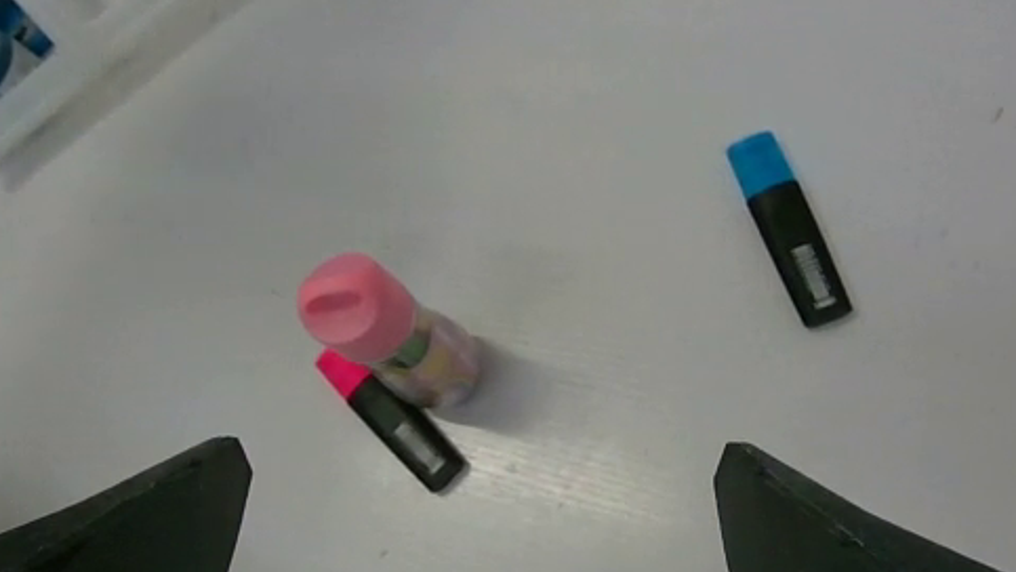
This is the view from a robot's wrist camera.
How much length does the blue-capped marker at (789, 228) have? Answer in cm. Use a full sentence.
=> The real-world length of the blue-capped marker at (789, 228) comes to approximately 10.5 cm.
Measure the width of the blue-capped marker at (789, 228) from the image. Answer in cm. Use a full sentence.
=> From the image, the width of the blue-capped marker at (789, 228) is estimated at 2.6 cm.
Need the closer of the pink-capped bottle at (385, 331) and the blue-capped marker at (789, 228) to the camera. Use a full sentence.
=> Between the blue-capped marker at (789, 228) and the pink-capped bottle at (385, 331), the nearer to the camera turns out to be the pink-capped bottle.
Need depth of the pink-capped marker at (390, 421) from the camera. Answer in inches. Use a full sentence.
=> From the lens, the pink-capped marker at (390, 421) is about 17.5 in away.
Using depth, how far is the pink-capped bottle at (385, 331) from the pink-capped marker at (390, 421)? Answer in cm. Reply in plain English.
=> Straight-line distance, the pink-capped bottle at (385, 331) to the pink-capped marker at (390, 421): 10.6 cm.
